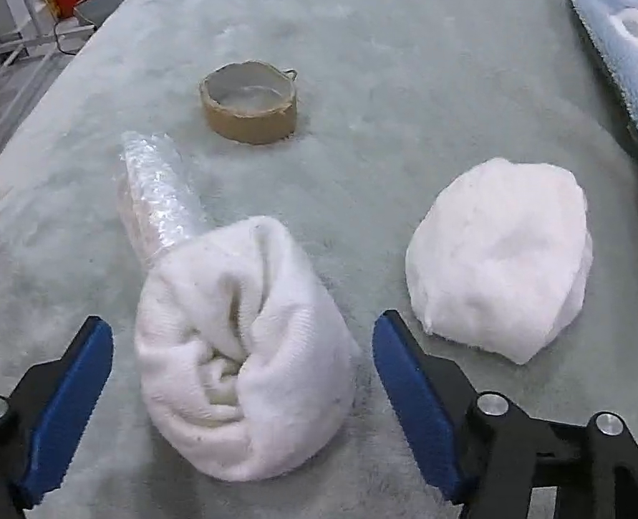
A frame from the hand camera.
Q: How much extra distance from the camera does the point at (385, 94) have compared with the point at (503, 339)?
A: 9.8 cm.
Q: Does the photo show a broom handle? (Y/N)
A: N
